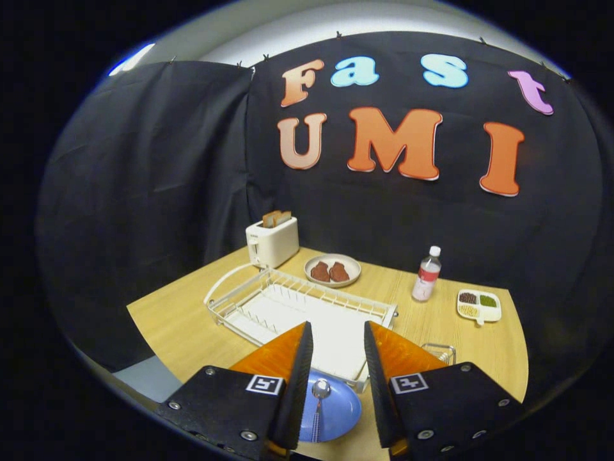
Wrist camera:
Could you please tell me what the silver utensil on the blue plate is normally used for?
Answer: It is normally used for scooping up food or stirring.
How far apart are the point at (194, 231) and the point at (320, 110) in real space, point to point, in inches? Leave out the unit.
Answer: 35.2
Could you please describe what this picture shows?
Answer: A gripper's two black and orange fingers reach over a wooden table holding kitchen items, with black curtains and colourful letters behind it.
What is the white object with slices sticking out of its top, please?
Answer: A toaster
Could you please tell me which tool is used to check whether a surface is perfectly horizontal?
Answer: A spirit level
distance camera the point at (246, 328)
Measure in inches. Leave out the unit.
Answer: 17.5
